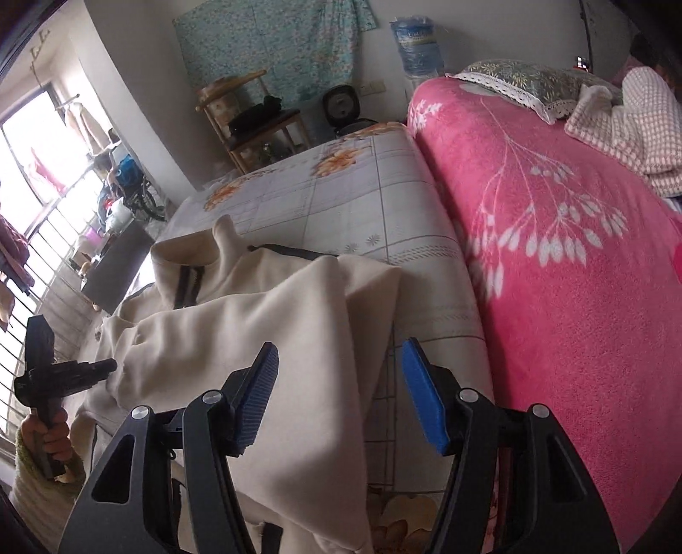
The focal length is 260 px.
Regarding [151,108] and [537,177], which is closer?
[537,177]

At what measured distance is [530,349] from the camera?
0.438 feet

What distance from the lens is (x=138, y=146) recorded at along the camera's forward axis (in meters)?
1.197

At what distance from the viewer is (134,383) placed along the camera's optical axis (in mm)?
234

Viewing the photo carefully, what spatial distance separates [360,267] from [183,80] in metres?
2.127

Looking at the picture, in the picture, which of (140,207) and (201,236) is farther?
(140,207)

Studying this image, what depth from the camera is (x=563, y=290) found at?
0.421 feet

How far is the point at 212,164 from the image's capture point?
1.607 m

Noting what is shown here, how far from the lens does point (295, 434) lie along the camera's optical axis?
12.9cm

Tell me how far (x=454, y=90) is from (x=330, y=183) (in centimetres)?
32.1

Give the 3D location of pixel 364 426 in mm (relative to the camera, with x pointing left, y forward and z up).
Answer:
(-17, 148, -92)

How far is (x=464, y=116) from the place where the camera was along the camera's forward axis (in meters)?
0.298

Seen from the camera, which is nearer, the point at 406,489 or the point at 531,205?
the point at 406,489

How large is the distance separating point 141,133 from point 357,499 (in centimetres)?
194.2

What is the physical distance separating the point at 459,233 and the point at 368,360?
170mm

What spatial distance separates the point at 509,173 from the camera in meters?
0.207

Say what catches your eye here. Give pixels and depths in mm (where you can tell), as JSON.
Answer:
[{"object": "water dispenser", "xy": [416, 47]}, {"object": "wooden chair", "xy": [267, 131], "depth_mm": 1097}, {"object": "pink blanket", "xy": [554, 256], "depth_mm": 143}]

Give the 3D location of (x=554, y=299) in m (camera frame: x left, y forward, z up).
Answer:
(-0.145, 0.131, -0.012)
